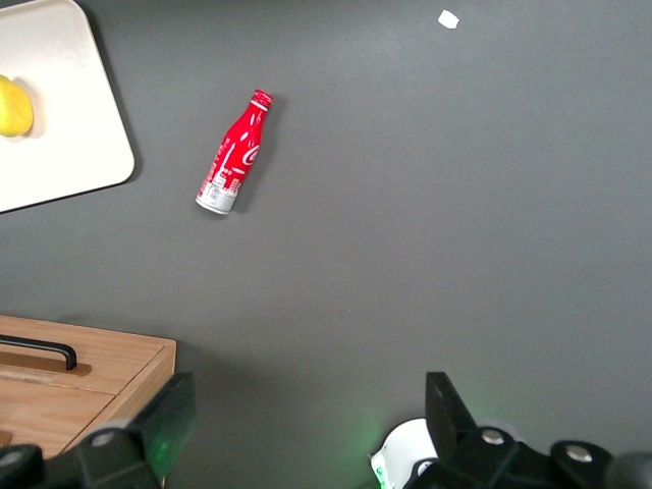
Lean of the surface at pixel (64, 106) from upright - 89°
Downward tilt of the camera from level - 80°
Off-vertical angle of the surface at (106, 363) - 4°
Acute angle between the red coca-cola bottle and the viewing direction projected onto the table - 26°
